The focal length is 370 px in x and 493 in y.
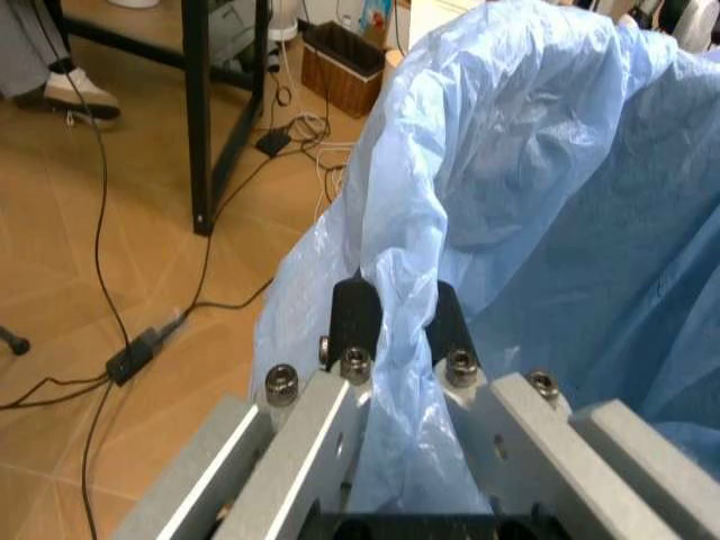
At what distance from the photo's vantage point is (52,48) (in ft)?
4.132

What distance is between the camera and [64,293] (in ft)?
3.295

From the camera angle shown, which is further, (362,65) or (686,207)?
(362,65)

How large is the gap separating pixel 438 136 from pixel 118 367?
1.035 metres

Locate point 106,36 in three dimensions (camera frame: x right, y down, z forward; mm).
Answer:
(-1139, -804, 1627)

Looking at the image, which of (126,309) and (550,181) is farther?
(126,309)

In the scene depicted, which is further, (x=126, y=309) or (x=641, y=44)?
(x=126, y=309)

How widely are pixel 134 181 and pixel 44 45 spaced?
0.438m

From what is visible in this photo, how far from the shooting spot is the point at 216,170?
1345 millimetres

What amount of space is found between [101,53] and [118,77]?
19.6 centimetres

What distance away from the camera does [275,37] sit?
7.059ft

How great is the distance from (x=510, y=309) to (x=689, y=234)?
8.2 cm

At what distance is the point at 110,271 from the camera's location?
1.077 meters

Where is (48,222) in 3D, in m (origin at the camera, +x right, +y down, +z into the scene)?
(-0.963, -0.122, 1.122)

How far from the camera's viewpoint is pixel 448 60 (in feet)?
0.347

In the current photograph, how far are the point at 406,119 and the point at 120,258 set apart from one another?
126.4 cm

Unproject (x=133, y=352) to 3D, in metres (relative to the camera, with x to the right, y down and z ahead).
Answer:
(-0.575, 0.150, 0.923)

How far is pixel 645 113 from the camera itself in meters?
0.152

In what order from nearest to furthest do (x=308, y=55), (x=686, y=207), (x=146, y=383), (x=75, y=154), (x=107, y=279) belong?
(x=686, y=207) < (x=146, y=383) < (x=107, y=279) < (x=75, y=154) < (x=308, y=55)

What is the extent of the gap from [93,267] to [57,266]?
0.088 m

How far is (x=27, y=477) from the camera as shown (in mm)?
754

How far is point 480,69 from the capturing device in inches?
4.33

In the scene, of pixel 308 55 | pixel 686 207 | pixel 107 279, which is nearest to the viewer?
pixel 686 207
